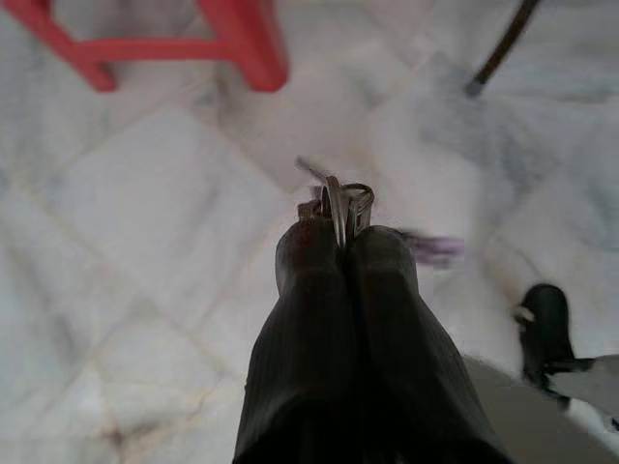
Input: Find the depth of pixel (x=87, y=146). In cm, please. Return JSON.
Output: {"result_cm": 71.1}
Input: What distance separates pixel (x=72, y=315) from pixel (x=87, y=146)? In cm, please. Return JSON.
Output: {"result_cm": 30.8}
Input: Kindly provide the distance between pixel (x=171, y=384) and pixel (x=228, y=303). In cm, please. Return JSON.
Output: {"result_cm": 17.7}
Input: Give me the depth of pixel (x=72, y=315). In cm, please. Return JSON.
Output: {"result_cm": 70.0}
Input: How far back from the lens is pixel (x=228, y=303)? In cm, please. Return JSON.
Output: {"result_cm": 67.8}
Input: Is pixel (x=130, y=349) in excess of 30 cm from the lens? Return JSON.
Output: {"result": true}
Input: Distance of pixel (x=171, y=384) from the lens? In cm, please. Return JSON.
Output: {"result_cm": 68.6}
